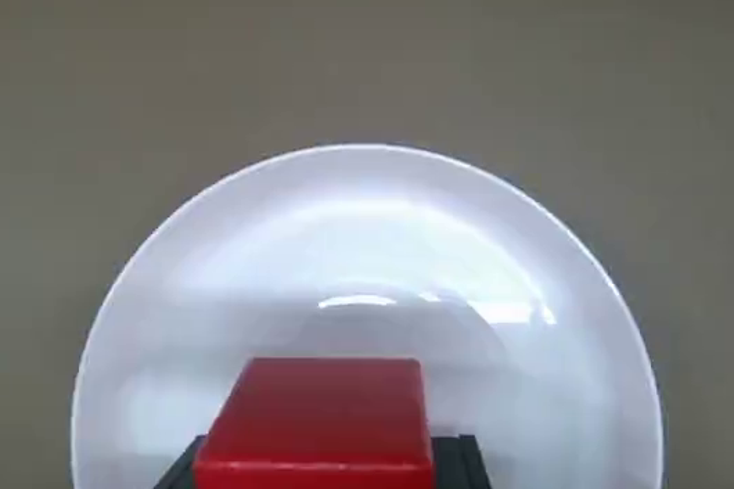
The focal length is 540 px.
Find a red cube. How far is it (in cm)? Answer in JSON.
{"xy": [313, 463], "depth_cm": 10.4}
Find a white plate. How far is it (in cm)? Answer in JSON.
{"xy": [338, 250], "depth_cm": 18.6}
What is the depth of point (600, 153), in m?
0.184
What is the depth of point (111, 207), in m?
0.198
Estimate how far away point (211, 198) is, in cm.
18.3
